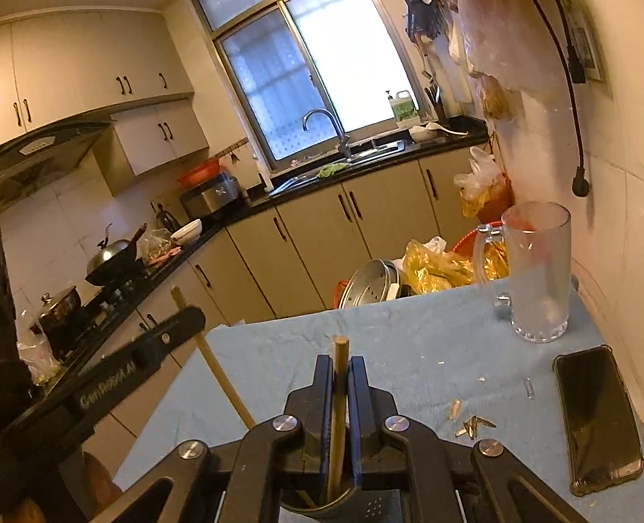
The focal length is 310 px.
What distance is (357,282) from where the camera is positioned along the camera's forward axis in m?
0.917

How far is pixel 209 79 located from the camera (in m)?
1.779

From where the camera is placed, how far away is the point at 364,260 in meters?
1.552

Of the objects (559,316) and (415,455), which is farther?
(559,316)

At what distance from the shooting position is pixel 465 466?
5.5 cm

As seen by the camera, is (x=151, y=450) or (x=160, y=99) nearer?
(x=151, y=450)

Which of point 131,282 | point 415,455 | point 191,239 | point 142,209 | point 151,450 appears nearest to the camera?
point 415,455

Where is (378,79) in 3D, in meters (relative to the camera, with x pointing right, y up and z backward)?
(0.338, 1.150, -1.637)

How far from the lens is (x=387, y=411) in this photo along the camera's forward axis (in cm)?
8.1

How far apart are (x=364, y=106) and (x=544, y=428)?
193.5cm

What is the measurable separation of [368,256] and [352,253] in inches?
3.29

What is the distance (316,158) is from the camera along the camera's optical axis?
1.916m

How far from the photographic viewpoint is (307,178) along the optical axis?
1.619m

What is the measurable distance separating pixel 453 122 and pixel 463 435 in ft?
5.135

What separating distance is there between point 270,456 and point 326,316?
46.2cm

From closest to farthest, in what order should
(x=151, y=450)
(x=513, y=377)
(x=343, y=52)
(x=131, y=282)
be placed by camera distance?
(x=513, y=377), (x=151, y=450), (x=131, y=282), (x=343, y=52)

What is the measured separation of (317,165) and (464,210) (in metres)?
1.081

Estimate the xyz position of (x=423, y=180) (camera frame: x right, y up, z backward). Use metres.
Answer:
(0.440, 0.362, -1.255)

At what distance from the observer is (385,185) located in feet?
4.320

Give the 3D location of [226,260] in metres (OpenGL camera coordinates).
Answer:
(-0.528, 0.010, -1.622)

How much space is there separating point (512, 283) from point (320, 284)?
4.677 feet

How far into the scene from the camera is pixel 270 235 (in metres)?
1.614

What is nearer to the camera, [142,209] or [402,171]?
[402,171]
